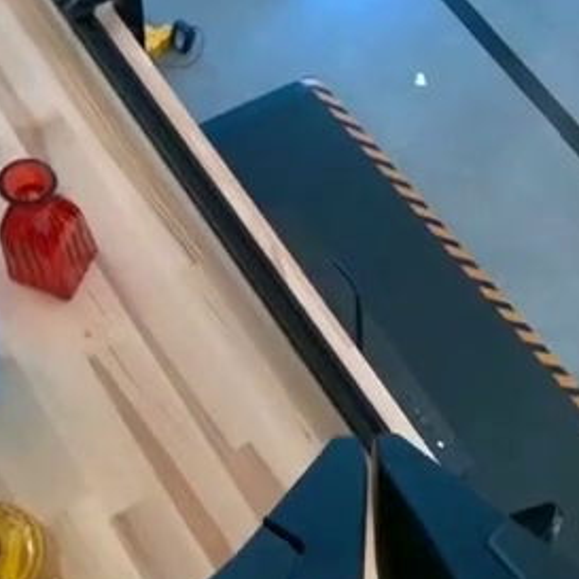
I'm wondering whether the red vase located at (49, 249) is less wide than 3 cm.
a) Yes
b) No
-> b) No
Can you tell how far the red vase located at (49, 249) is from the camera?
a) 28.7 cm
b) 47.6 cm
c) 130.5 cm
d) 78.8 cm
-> b) 47.6 cm
